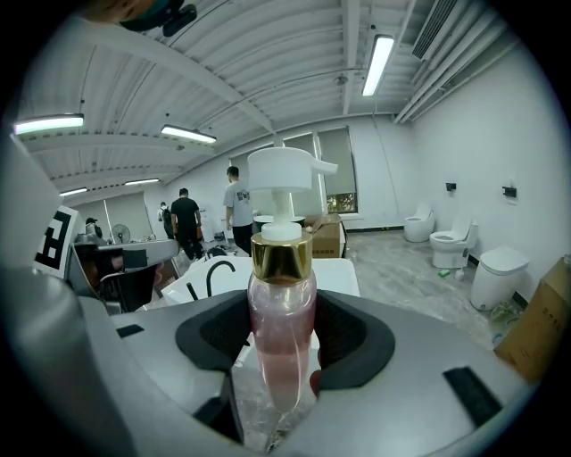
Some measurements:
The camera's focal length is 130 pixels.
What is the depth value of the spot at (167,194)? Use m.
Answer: Approximately 4.66 m.
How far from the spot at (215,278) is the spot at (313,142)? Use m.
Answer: Best guess: 3.25 m.
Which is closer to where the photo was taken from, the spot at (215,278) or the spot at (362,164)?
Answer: The spot at (215,278) is nearer the lens.
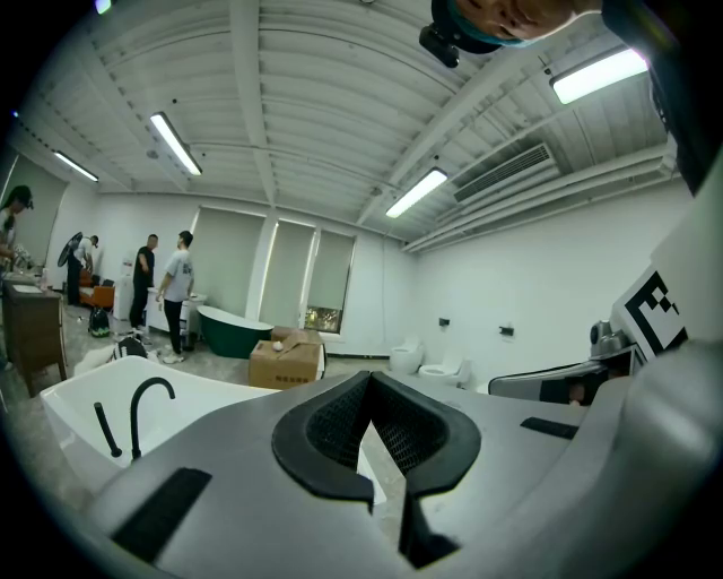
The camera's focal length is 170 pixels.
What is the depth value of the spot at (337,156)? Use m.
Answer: Approximately 1.75 m.
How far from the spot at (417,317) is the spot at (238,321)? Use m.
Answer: Best guess: 3.23 m.
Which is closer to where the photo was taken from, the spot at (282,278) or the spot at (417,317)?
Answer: The spot at (282,278) is nearer the lens.
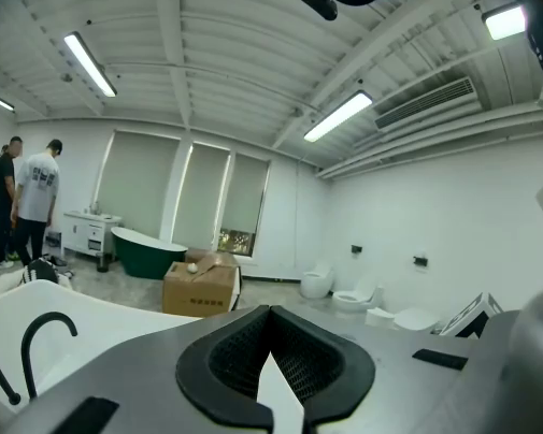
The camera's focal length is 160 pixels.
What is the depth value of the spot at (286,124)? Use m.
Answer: Approximately 2.42 m.
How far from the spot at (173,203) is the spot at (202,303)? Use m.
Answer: Best guess: 1.96 m.
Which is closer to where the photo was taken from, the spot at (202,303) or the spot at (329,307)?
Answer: The spot at (202,303) is nearer the lens.
